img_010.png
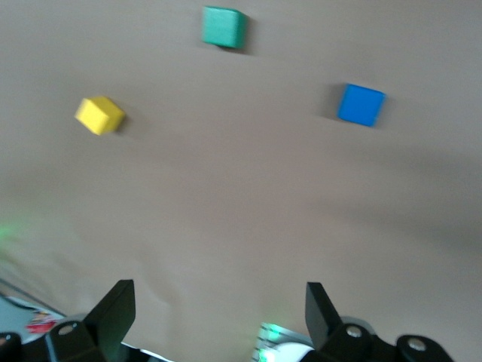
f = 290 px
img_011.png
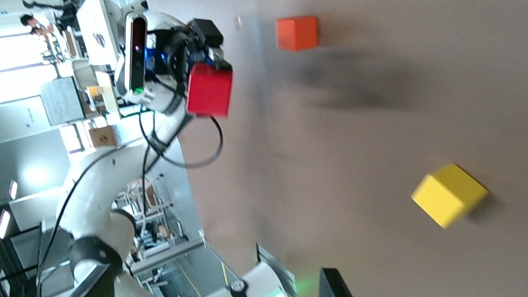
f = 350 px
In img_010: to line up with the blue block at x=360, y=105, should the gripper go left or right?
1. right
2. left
1

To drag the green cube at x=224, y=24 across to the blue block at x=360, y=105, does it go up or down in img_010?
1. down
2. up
1

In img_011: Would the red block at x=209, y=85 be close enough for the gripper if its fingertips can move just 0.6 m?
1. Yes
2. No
1

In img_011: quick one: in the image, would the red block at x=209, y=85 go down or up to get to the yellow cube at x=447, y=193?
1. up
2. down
2

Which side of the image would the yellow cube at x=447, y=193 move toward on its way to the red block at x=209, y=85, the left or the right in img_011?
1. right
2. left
2

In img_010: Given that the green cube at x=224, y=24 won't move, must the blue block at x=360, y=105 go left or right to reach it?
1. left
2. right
1

